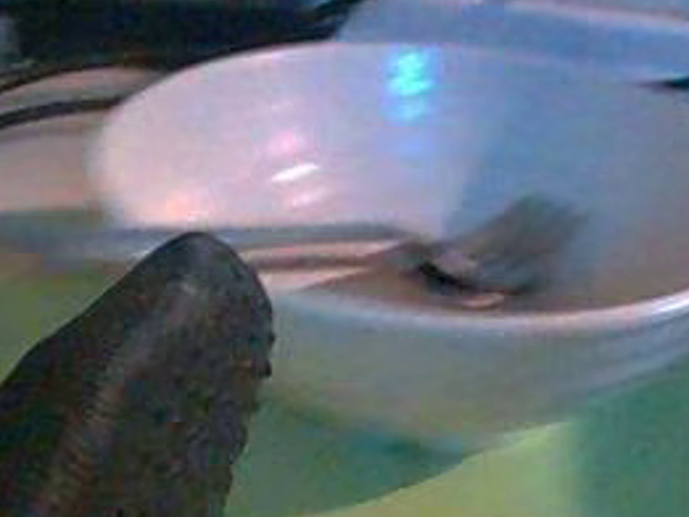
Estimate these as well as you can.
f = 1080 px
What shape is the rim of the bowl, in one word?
Round
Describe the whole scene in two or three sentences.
A pale, shiny bowl with a fork resting in it sits on a green and yellow surface. A dark, rough-textured gripper finger reaches in from the lower left. The picture is blurry, with dark and pale bluish shapes in the background.
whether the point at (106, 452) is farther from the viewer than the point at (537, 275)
no
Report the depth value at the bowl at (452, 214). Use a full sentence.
From the lens, the bowl at (452, 214) is about 0.306 m away.
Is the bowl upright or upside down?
Upright
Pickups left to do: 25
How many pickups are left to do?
There are 25 pickups left to do.
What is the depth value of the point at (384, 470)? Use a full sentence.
From the viewpoint of this photo, the point at (384, 470) is 0.249 m away.
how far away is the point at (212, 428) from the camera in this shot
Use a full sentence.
The point at (212, 428) sits 0.092 m from the camera.
